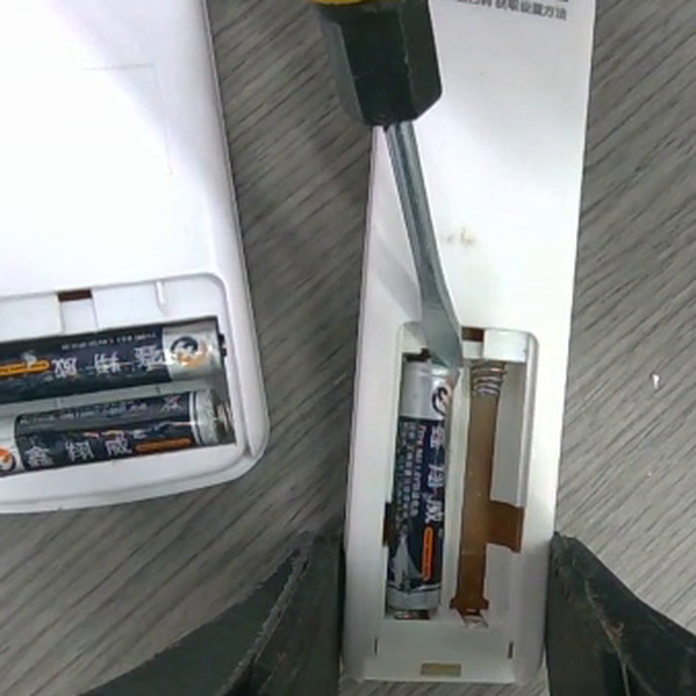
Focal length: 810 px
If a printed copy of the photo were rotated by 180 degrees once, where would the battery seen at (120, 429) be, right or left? right
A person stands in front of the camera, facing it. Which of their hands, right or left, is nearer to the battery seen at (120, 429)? right
